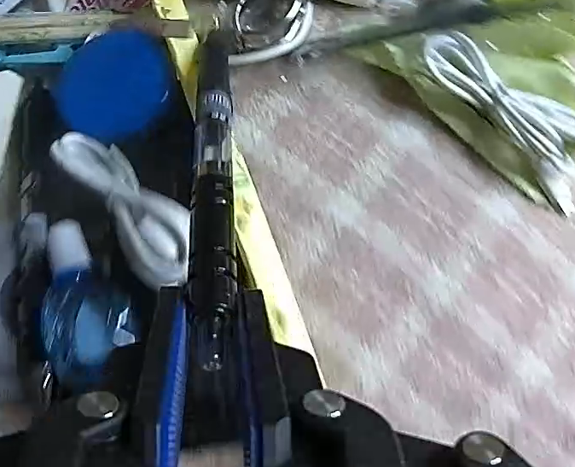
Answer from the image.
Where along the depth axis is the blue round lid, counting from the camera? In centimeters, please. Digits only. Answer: 18.9
